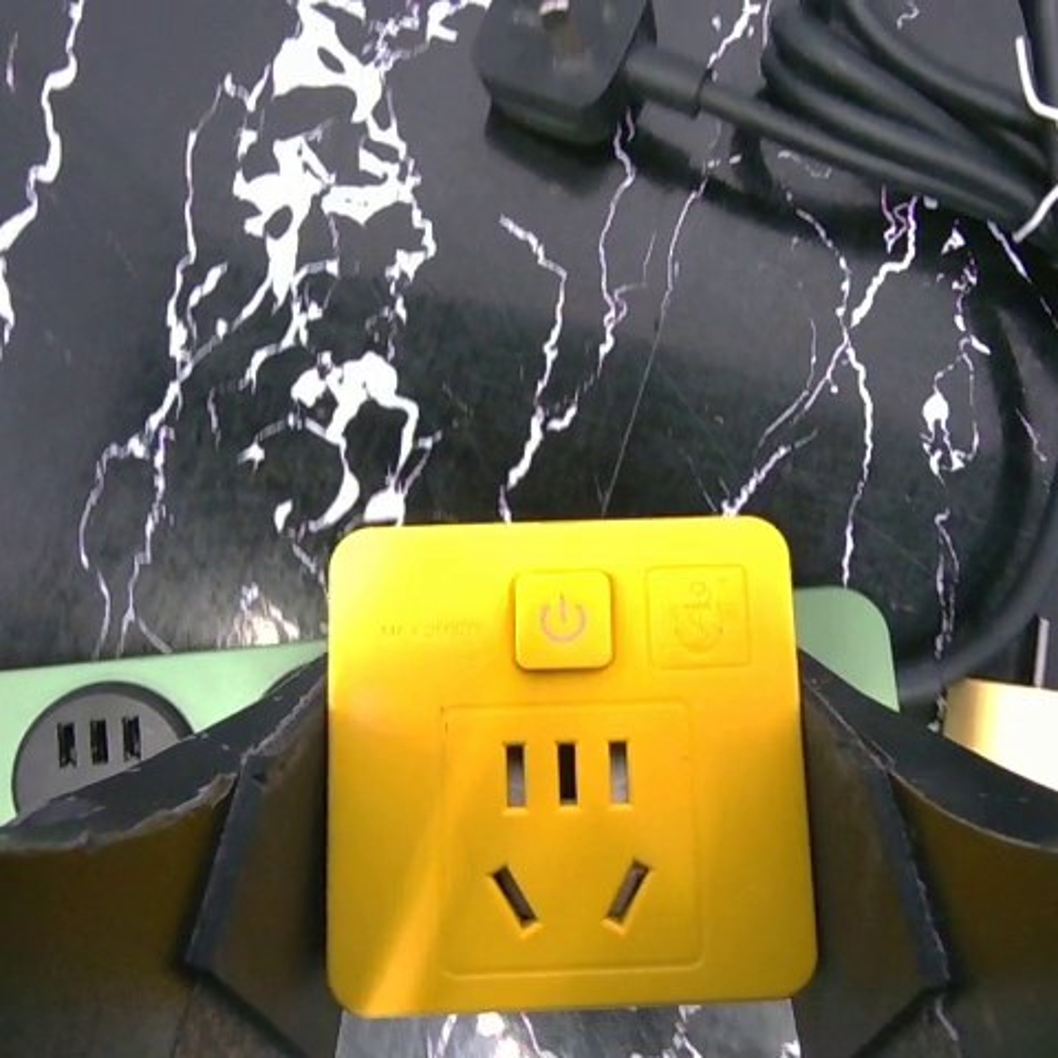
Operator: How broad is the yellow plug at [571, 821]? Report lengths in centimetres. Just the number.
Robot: 5.8
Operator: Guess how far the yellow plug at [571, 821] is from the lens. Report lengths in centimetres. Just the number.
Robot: 10.5
